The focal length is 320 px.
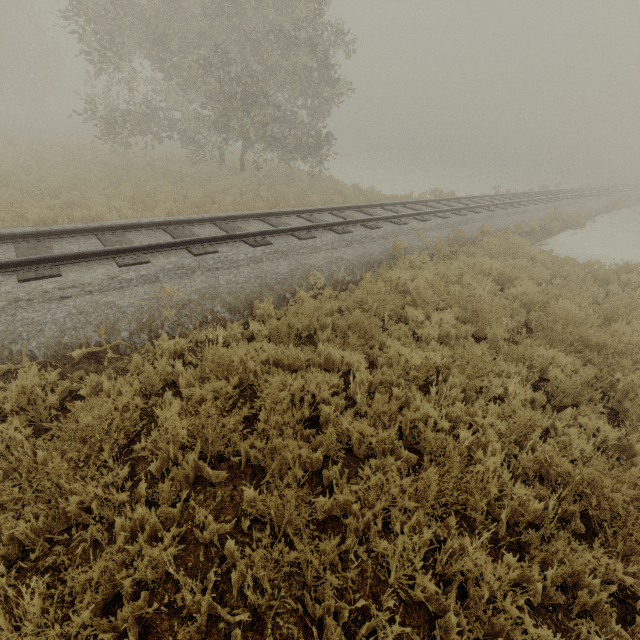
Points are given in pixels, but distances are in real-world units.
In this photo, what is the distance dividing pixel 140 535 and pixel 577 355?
6.77 metres

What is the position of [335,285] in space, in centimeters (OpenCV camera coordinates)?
(35, -78, 728)

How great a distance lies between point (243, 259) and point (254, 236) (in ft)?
3.85

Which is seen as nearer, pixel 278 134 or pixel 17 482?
pixel 17 482

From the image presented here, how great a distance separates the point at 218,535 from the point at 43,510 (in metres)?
1.57

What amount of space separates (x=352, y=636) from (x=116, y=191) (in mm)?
12750

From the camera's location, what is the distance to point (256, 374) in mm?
4621

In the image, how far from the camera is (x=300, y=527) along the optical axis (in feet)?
9.36

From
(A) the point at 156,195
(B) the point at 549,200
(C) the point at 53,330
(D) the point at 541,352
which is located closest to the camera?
(C) the point at 53,330

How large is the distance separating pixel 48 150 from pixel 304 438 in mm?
22501

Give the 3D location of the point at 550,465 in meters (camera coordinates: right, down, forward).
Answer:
(2.70, 1.70, 3.75)

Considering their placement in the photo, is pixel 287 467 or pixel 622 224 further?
pixel 622 224

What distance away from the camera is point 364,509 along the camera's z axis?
3.15 meters

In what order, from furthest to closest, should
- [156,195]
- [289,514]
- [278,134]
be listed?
[278,134] > [156,195] > [289,514]

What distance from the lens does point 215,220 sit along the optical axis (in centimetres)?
870

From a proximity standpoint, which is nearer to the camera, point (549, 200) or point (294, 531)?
point (294, 531)

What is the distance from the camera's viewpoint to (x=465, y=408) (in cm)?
443

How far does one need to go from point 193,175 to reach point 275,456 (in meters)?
17.7

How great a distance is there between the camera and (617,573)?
2668mm

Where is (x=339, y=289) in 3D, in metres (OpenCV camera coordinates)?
(0.44, -0.69, 7.28)

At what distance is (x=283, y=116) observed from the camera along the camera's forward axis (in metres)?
17.6

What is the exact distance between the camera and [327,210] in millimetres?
11109

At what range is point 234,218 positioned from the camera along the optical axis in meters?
9.03
